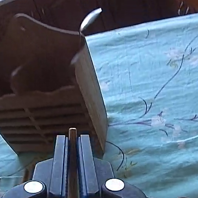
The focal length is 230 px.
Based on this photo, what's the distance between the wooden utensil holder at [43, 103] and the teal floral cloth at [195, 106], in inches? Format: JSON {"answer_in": 8.5}
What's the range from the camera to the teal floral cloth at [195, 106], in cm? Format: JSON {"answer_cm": 31.9}
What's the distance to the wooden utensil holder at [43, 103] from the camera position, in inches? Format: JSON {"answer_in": 9.8}
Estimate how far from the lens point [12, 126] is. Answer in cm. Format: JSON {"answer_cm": 28.9}
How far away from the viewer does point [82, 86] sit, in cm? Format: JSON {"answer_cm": 23.8}
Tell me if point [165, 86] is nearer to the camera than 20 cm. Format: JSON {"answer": false}
